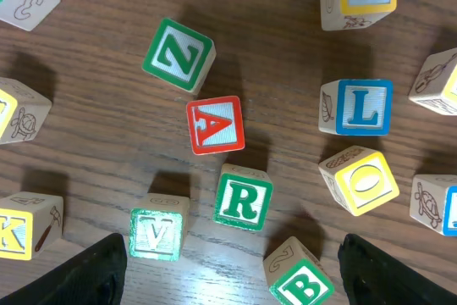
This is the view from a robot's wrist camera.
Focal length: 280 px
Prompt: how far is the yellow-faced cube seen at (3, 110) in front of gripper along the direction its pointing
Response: About 72 mm.

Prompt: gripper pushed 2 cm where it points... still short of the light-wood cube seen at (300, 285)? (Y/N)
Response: Y.

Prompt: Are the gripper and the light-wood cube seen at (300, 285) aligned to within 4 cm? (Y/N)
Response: N.

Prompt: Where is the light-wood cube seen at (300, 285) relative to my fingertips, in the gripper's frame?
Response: Right by 43 mm, then down by 70 mm, then forward by 41 mm.

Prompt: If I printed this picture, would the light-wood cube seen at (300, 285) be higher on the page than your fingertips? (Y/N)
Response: N.

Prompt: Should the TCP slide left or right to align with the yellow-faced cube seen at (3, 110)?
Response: Left.

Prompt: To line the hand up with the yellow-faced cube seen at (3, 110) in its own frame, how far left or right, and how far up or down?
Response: Left by 122 mm, then up by 28 mm.

